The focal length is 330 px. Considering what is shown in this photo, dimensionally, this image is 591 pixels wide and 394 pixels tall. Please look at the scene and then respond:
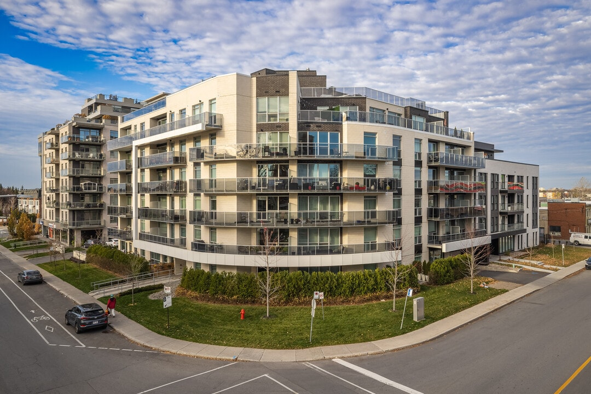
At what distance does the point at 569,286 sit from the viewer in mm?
26672

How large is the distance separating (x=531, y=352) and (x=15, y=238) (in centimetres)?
7883

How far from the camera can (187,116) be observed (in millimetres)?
27859

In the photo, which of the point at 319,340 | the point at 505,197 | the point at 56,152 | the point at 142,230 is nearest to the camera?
the point at 319,340

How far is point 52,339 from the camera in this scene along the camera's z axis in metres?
17.5

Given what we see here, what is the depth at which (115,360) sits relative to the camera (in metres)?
14.7

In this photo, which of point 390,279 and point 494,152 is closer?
point 390,279

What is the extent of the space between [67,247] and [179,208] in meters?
30.8

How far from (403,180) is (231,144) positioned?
601 inches

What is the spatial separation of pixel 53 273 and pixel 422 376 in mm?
37213

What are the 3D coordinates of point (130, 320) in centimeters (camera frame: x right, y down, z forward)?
(-988, 743, 1997)

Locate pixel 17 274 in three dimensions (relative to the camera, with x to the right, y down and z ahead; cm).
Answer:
(-2854, 801, 3425)

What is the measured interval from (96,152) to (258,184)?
39.9 metres

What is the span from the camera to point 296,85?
25625 millimetres

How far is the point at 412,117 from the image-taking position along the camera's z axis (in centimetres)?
3294

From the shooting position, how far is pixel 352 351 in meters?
15.2

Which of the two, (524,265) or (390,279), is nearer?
(390,279)

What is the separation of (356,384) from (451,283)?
19.1 metres

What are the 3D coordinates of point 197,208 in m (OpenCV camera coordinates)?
(-8.46, 1.02, 28.88)

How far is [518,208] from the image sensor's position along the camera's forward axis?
4434cm

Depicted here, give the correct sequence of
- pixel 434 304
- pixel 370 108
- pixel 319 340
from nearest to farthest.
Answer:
pixel 319 340, pixel 434 304, pixel 370 108

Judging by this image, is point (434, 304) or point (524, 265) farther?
point (524, 265)

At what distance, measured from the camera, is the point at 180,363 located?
1436 cm
